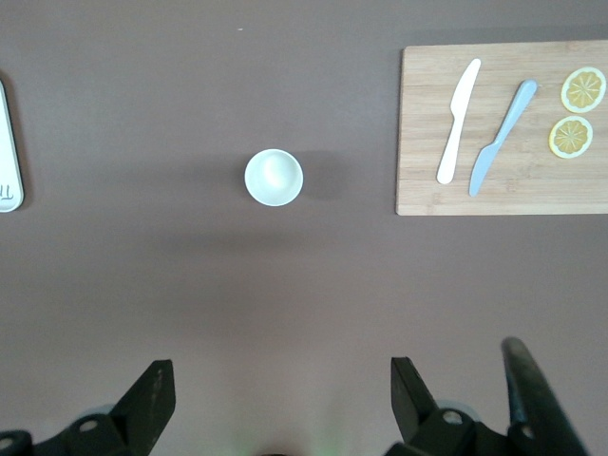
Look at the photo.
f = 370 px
[INFO] estimated 3D distance, the spot at (114, 213) to the spot at (532, 32) (mm): 672
[INFO] measured depth of the spot at (360, 337) (mm): 628
[INFO] range to the spot at (22, 80) (mm): 547
[INFO] depth reading for the spot at (114, 213) (mm): 593
